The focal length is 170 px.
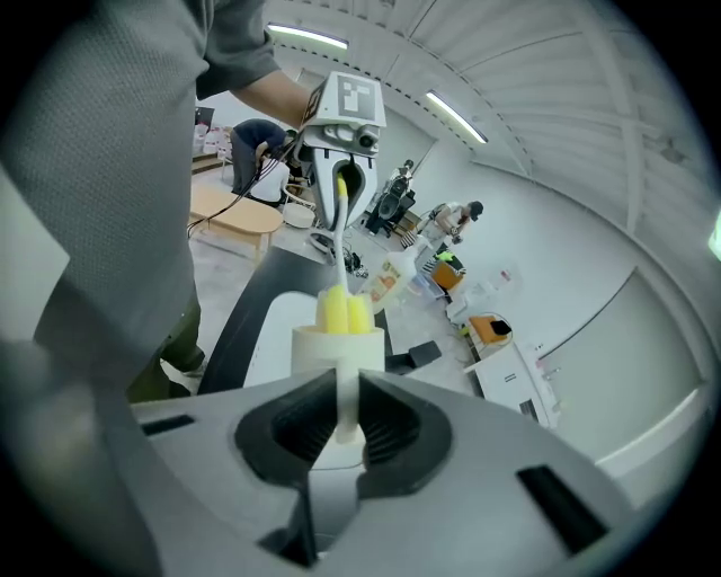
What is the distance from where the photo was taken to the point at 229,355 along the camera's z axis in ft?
0.986

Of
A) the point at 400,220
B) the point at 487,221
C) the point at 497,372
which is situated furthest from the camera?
the point at 400,220

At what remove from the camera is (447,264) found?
110.83 inches

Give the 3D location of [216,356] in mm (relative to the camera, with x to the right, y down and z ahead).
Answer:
(-278, 142, 283)

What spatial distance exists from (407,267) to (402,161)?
4.377m

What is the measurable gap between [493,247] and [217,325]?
3753mm

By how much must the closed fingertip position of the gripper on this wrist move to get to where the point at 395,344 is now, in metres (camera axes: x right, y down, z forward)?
(0.460, 0.520, 1.544)

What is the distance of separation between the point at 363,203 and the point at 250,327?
0.366 meters

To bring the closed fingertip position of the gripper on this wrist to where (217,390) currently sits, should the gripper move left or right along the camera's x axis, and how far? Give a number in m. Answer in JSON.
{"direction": "left", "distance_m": 0.247}

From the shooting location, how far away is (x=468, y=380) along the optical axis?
176.0 centimetres

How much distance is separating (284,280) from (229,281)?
110.6cm

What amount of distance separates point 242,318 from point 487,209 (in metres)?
3.971

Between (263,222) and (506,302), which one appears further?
(506,302)

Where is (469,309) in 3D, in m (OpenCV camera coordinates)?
(1.803, 0.325, 2.282)

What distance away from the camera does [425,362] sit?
297mm

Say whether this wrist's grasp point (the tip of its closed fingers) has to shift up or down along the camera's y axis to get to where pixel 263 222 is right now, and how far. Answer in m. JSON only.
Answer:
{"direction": "up", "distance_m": 0.568}

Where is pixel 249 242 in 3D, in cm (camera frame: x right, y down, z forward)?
(-77.8, -34.7, 116.2)

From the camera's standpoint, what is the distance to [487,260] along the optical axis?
7.950 ft

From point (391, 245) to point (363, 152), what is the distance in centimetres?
349.9

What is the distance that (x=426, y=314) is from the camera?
2.298 meters

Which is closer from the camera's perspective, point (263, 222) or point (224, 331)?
point (224, 331)

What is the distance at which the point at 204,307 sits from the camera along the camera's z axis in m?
1.023

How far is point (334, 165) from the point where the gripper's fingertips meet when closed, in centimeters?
21.8

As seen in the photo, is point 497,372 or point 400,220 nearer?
point 497,372

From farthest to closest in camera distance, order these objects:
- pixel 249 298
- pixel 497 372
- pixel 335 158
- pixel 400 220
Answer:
pixel 400 220 → pixel 497 372 → pixel 249 298 → pixel 335 158

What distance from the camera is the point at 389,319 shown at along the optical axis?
1861mm

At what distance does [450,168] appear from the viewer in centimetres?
330.3
